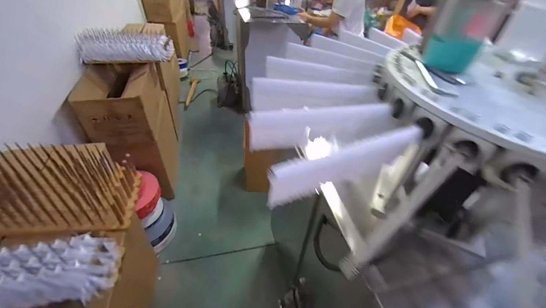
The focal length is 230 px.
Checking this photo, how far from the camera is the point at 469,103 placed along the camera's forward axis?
298 millimetres

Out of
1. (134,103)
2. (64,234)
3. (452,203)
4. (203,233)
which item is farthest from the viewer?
(203,233)

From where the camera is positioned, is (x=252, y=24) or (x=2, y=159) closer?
(x=2, y=159)

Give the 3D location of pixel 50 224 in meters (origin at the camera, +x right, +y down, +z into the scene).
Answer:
(-0.588, 0.187, 0.613)

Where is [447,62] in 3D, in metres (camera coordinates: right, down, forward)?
(0.288, -0.150, 0.382)

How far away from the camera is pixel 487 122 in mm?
264

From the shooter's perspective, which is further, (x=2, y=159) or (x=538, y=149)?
(x=2, y=159)

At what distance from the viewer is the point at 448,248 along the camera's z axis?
1.670 ft

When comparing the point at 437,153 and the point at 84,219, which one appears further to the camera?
the point at 84,219

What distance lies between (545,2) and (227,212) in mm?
1513

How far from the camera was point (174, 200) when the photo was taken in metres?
1.669

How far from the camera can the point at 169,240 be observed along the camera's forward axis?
141.6cm

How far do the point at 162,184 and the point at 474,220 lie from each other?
5.305 ft

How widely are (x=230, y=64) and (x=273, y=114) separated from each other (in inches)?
87.32

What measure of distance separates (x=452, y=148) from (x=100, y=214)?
802 mm

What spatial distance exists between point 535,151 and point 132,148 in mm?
1492

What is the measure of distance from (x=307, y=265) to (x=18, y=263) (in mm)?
793

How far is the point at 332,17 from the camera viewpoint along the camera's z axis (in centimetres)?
183.5

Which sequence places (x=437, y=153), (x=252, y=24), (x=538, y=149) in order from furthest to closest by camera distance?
(x=252, y=24) → (x=437, y=153) → (x=538, y=149)

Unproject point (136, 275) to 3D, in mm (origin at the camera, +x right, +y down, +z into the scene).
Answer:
(-636, 564, 1078)

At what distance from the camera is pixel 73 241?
0.487 meters

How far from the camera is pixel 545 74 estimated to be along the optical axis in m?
0.364

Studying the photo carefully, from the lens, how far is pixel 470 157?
27.5cm
